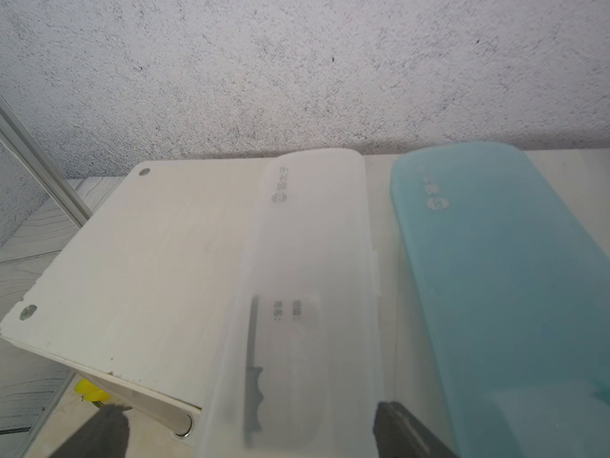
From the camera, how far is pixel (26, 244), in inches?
I'd estimate 19 in.
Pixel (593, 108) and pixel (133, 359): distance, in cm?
Somewhere around 42 cm.
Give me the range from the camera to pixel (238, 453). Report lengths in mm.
Pixel (238, 453) sits about 122 mm away.
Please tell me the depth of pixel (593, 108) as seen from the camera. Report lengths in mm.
It's roughly 322 mm from the lens.
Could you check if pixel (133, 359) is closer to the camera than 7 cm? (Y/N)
N
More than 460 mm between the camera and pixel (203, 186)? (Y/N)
N
